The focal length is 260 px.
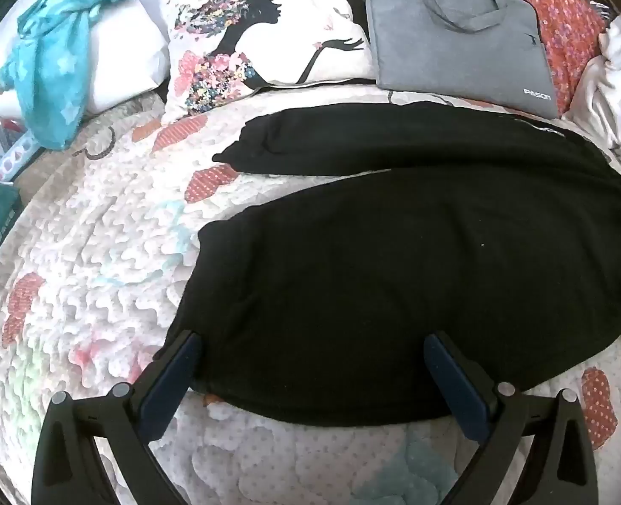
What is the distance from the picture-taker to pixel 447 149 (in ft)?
0.562

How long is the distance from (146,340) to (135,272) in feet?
0.203

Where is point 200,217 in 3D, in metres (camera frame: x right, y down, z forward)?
(-0.085, -0.027, 0.187)

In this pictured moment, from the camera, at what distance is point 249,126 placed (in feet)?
0.869

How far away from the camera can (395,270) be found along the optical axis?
0.122 m

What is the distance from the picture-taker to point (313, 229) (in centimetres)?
14.6

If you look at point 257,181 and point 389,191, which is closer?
point 389,191

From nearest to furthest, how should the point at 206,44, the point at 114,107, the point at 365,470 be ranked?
the point at 365,470 < the point at 206,44 < the point at 114,107

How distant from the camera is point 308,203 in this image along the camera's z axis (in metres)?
0.159

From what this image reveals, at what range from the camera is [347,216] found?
0.148 metres

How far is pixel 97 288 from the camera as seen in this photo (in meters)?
0.146

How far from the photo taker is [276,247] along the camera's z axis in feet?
0.462

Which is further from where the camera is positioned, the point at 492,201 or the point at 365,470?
the point at 492,201

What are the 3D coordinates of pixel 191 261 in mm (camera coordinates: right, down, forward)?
(-77, 5, 156)

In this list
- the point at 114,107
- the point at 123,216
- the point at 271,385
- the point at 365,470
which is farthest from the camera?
the point at 114,107

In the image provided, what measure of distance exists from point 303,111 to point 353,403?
27.5cm

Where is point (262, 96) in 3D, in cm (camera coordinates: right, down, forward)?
(-7.7, -24.6, 35.6)

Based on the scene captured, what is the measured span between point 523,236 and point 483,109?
291mm

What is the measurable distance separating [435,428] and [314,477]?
4.9cm

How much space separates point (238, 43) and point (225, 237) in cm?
34.8

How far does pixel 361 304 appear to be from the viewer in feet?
0.373

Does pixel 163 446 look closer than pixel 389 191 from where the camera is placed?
Yes

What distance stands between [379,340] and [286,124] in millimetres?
231
